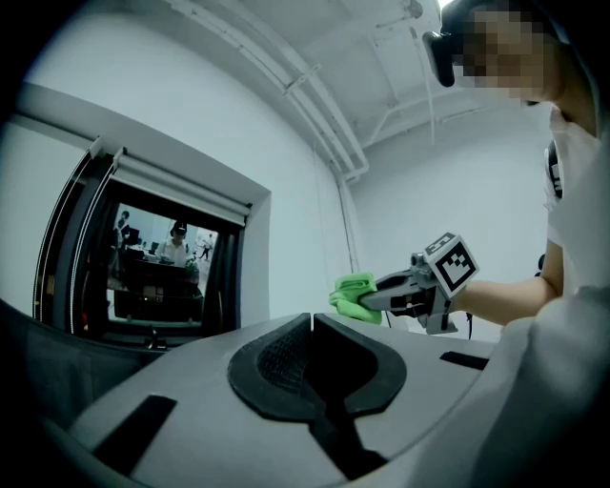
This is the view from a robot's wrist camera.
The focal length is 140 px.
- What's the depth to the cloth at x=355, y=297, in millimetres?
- around 235 mm
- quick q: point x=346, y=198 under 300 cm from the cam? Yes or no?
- yes
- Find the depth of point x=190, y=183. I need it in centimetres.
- around 52.4 cm
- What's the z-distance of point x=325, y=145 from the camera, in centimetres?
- around 142.5 cm
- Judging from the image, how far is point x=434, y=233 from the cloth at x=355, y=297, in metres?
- around 1.706 m
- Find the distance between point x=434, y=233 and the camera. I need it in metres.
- around 1.314 m
